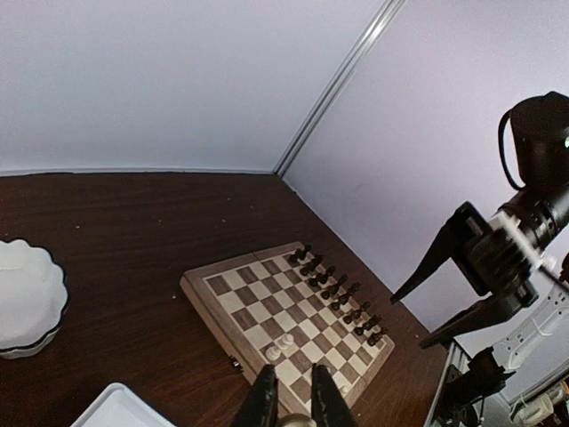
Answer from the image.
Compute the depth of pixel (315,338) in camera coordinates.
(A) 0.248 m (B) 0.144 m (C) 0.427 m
C

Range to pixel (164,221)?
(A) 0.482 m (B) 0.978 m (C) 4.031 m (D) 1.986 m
A

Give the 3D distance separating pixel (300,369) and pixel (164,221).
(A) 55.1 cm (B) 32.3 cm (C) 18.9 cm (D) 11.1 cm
B

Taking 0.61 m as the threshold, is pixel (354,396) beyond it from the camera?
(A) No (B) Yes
A

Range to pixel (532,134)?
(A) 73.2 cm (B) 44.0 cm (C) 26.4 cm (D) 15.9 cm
D

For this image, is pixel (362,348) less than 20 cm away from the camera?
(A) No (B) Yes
A

